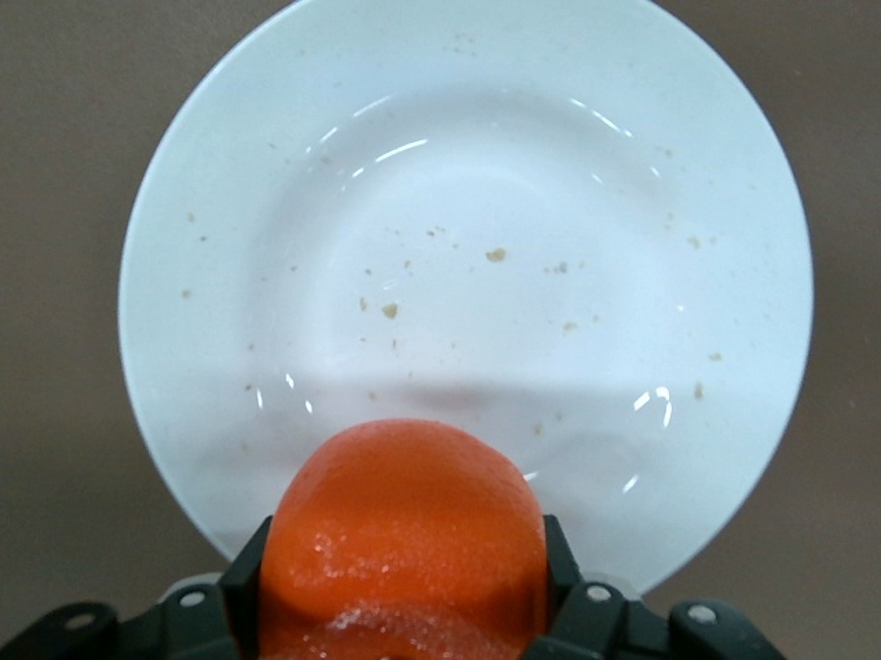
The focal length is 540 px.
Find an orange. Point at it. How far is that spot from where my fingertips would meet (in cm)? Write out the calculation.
Where the fingertips would meet: pixel (411, 537), depth ≈ 16.4 cm
Orange: pixel (405, 550), depth ≈ 10.8 cm
Ahead = object depth - fingertip depth = 10.8 - 16.4 = -5.6 cm
Right of the fingertips ≈ 0.2 cm
Down from the fingertips ≈ -1.9 cm
Distance = √(ahead² + right² + down²) = √((-5.6)² + 0.2² + (-1.9)²) = 5.9 cm
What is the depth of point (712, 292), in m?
0.187
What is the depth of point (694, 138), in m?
0.171
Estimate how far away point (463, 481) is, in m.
0.122
